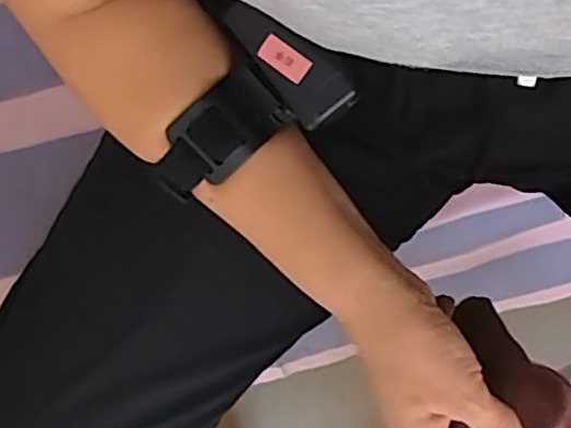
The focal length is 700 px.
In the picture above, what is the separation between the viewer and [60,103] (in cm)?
57.0

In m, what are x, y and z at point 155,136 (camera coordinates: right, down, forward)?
(-0.057, -0.036, 0.330)

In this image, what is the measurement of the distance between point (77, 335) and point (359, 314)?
181 mm

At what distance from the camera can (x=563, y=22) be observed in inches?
9.52

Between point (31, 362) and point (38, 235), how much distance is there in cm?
12.6

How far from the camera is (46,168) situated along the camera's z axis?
54.2 centimetres

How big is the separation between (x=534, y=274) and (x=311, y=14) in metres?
0.538

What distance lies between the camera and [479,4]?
9.38 inches

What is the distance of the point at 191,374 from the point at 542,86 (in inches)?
10.12

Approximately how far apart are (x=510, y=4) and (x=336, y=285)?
149 mm

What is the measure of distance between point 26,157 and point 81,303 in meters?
0.175

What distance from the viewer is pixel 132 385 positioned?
0.417 meters

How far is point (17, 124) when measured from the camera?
57.2 centimetres

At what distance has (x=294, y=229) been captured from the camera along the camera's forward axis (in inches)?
12.79

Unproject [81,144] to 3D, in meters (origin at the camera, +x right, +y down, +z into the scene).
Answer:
(-0.148, -0.053, 0.544)

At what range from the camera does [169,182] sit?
0.347 meters

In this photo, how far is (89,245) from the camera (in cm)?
45.4

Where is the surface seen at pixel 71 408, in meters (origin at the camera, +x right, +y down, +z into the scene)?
(-0.115, 0.108, 0.414)
